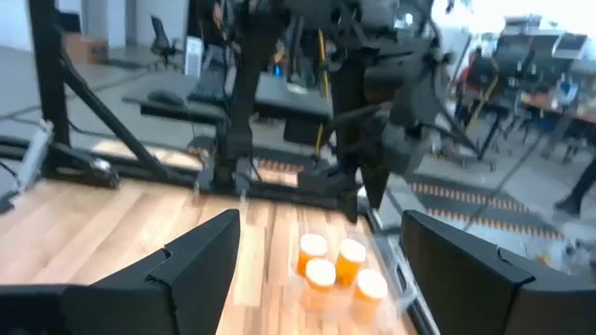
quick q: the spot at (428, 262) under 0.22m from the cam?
yes
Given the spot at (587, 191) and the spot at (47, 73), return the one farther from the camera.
the spot at (587, 191)
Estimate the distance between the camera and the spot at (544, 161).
5.0m
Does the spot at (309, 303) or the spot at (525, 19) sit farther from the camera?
the spot at (525, 19)
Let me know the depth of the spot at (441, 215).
2.7m
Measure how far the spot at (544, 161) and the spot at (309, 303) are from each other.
6.2m
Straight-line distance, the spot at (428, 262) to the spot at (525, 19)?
6.1m
